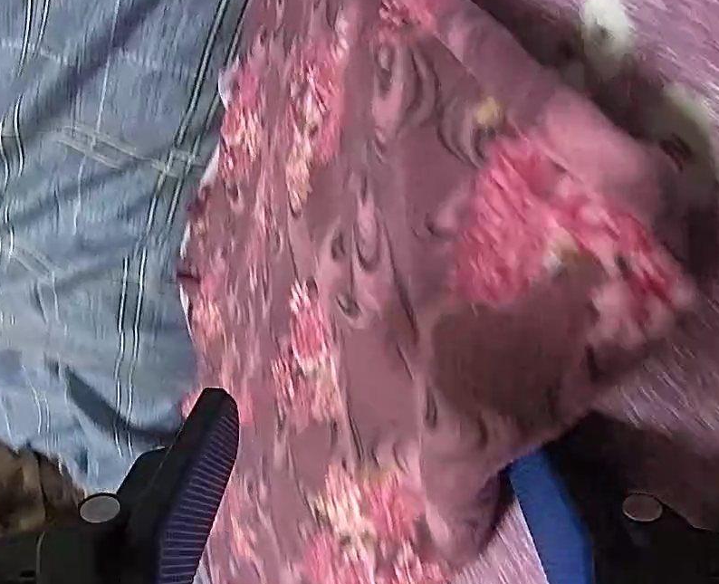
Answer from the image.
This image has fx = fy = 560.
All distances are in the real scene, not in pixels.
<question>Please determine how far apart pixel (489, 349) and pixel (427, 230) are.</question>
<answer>Close to 3 cm.</answer>
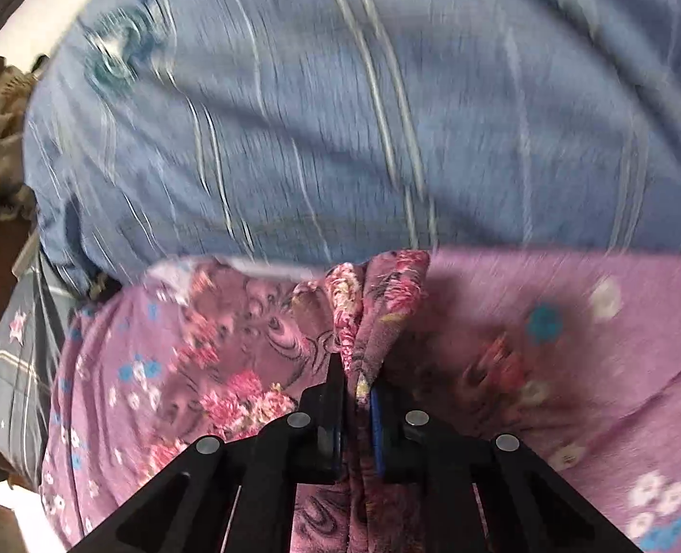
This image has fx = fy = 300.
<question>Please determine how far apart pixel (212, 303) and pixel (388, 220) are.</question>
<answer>Close to 16 cm.</answer>
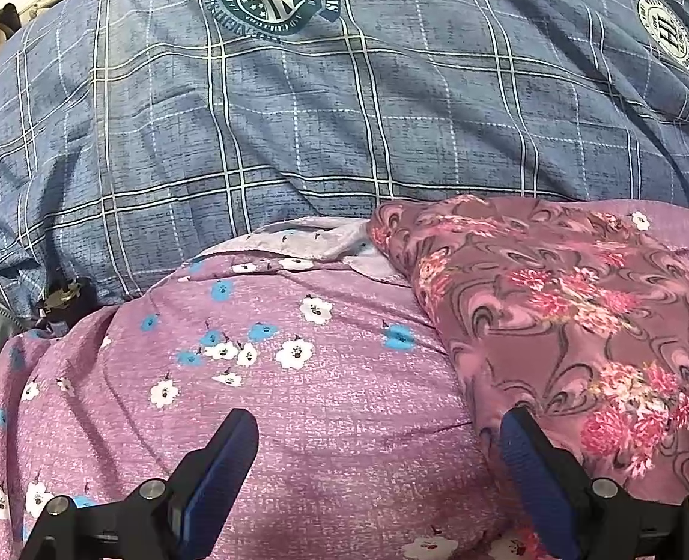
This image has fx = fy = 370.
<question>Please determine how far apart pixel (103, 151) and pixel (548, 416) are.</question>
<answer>Close to 44 cm.</answer>
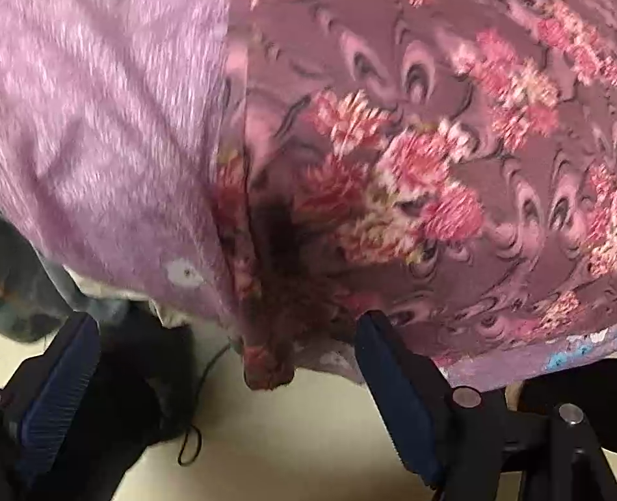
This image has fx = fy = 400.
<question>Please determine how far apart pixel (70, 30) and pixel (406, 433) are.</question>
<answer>Close to 15 cm.</answer>
